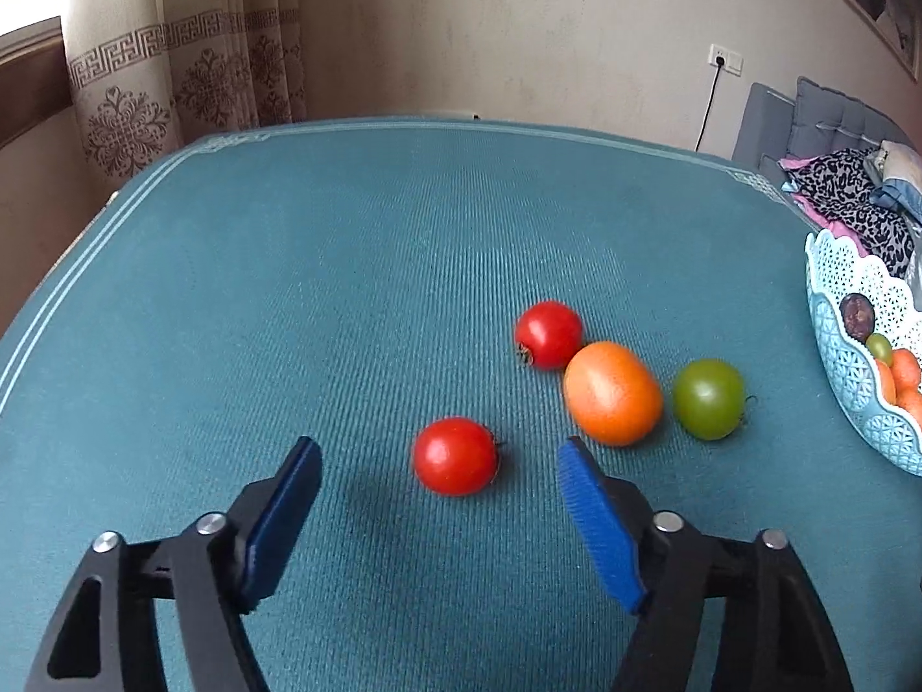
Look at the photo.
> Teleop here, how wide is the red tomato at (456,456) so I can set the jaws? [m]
0.028 meters.
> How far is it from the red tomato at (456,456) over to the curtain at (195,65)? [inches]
28.0 inches.
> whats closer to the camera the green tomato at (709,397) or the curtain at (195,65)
The green tomato.
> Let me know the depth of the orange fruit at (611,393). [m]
0.130 meters.
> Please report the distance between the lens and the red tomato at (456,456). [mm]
120 millimeters.
